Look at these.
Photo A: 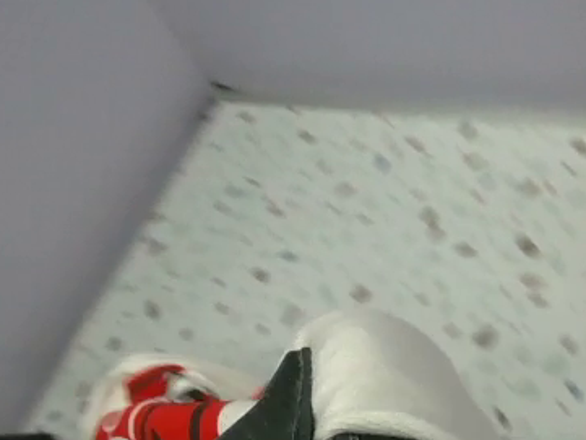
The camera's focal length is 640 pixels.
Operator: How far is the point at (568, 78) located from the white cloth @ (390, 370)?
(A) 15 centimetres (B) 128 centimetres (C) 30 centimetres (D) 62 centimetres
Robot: (D) 62 centimetres
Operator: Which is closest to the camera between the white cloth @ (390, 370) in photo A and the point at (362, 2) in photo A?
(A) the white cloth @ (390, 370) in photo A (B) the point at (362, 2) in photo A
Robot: (A) the white cloth @ (390, 370) in photo A
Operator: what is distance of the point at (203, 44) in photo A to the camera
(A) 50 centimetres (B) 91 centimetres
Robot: (B) 91 centimetres
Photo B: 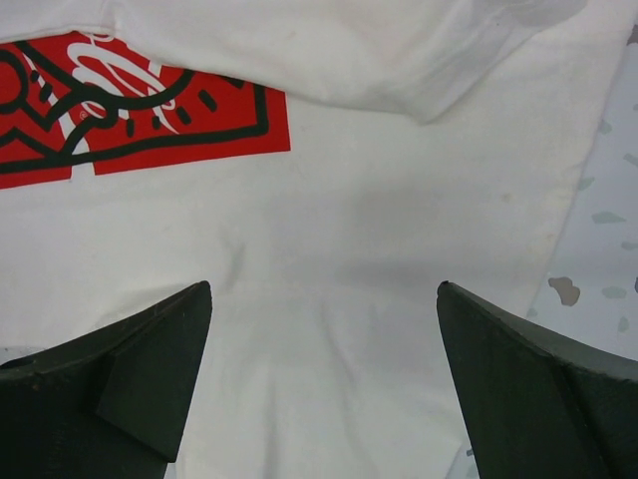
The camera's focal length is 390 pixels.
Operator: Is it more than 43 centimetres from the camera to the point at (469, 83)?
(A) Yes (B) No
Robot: (B) No
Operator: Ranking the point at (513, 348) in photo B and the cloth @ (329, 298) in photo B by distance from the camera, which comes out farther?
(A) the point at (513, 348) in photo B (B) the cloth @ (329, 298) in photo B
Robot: (B) the cloth @ (329, 298) in photo B
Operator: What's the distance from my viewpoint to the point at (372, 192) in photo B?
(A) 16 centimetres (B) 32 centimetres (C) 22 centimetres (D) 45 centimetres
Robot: (C) 22 centimetres
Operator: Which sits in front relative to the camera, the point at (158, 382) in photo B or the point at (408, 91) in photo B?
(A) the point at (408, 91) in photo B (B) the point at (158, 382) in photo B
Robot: (B) the point at (158, 382) in photo B
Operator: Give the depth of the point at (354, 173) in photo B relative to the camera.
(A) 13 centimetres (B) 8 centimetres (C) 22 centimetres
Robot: (C) 22 centimetres
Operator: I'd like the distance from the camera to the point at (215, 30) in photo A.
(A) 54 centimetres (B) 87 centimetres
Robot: (B) 87 centimetres
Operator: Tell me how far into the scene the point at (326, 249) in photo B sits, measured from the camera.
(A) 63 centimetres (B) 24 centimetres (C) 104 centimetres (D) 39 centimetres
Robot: (B) 24 centimetres
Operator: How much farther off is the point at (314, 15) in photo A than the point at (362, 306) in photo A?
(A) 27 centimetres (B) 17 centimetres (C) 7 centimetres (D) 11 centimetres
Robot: (D) 11 centimetres
